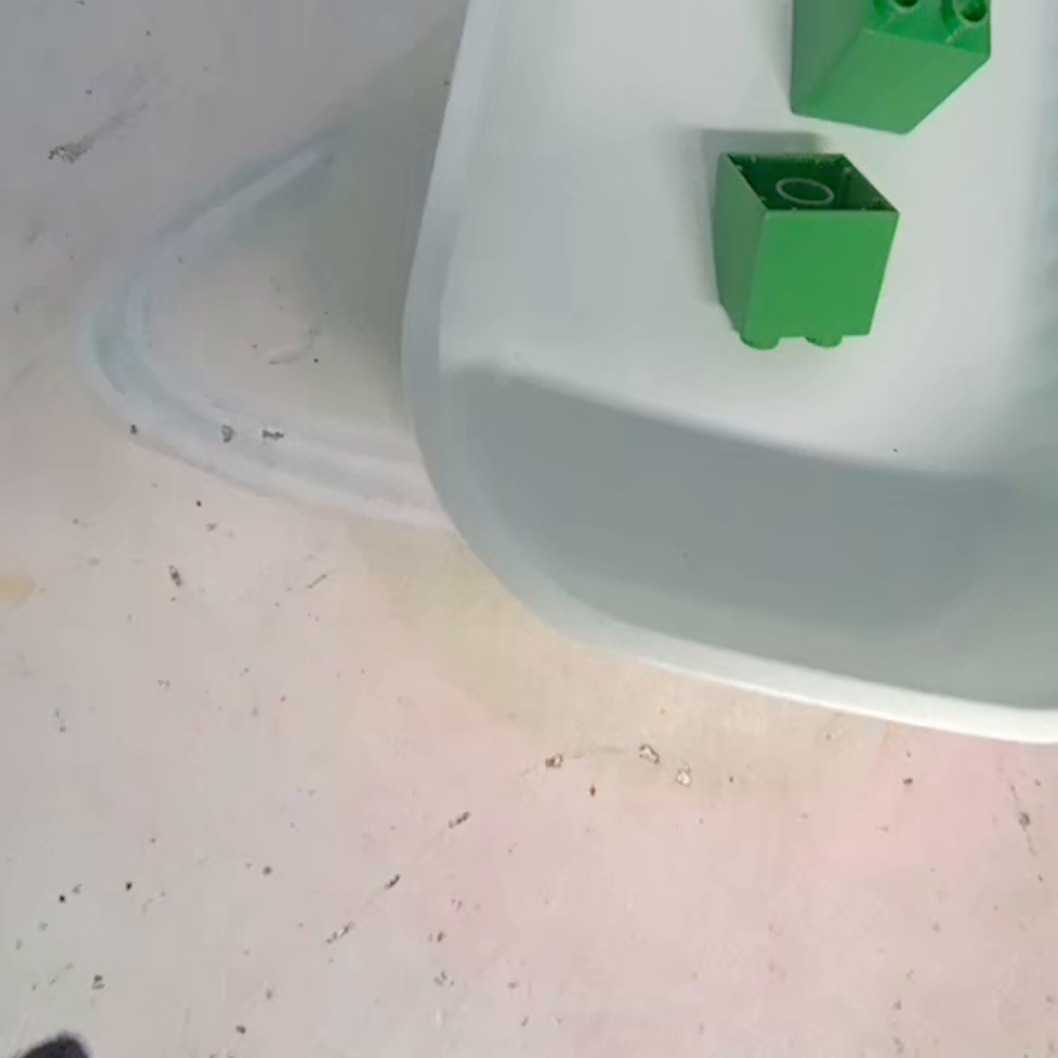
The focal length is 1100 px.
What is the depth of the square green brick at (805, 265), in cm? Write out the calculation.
Actual size ≈ 4.0 cm
Edge pixels: (805, 155), (805, 337)
Size in the image = 337 - 155 = 182 px
Distance from the camera = focal length · actual size / size in the image = 1100 · 4.0 / 182 = 24.2 cm
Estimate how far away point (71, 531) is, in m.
0.224
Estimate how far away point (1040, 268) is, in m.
0.280
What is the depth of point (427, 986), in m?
0.227
